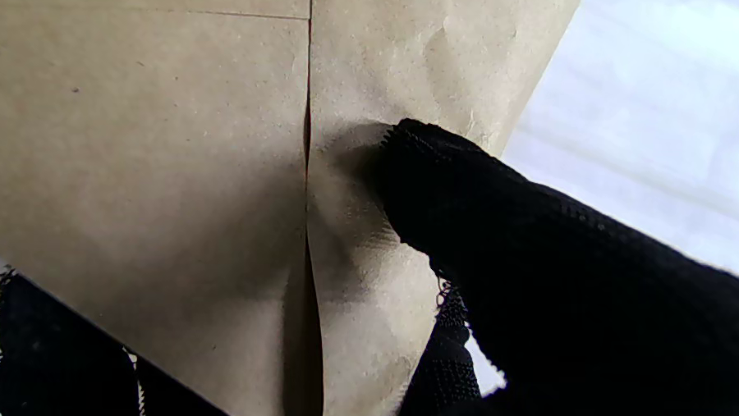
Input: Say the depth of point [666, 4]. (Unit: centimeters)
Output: ~81.9 centimeters
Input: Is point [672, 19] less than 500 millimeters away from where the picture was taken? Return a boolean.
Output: False
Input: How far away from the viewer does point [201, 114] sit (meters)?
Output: ~0.089 meters
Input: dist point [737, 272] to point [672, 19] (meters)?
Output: ~0.435 meters
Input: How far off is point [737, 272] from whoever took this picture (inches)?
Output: ~26.0 inches
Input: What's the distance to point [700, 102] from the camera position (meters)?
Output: ~0.752 meters
